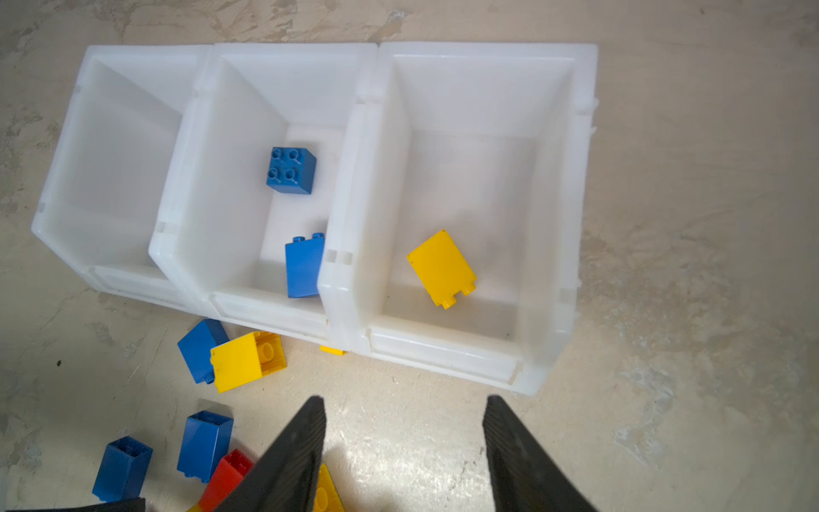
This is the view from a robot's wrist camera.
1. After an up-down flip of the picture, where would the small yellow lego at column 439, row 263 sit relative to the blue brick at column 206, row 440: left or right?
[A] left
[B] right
B
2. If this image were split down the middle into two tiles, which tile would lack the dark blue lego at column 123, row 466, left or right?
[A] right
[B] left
A
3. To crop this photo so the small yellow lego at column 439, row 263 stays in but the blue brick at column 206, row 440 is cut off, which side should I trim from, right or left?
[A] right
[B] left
B
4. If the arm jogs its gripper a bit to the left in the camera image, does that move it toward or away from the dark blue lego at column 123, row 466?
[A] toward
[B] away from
A
